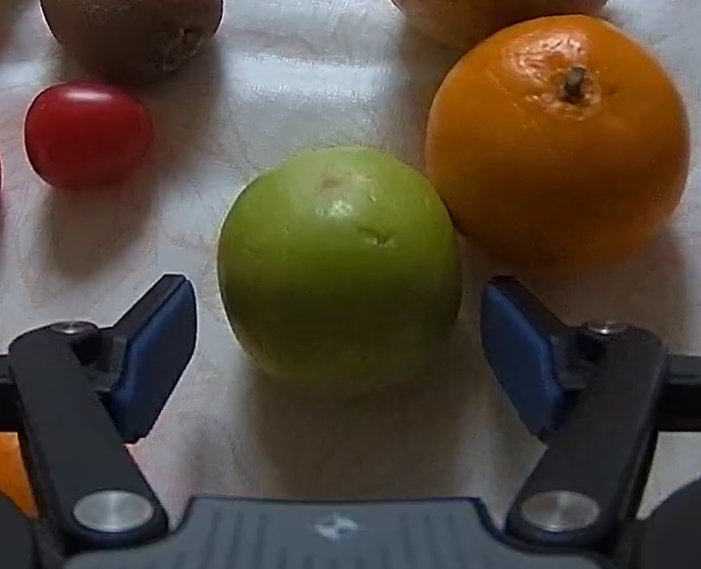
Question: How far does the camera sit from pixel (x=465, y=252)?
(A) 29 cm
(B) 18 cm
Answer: B

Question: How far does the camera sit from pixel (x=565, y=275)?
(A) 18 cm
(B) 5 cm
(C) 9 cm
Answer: A

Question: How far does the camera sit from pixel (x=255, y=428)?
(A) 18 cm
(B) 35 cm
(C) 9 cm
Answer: A

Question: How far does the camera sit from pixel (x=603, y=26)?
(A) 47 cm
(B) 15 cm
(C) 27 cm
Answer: B

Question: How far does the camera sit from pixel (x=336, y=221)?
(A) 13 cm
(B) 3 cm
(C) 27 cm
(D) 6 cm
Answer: A

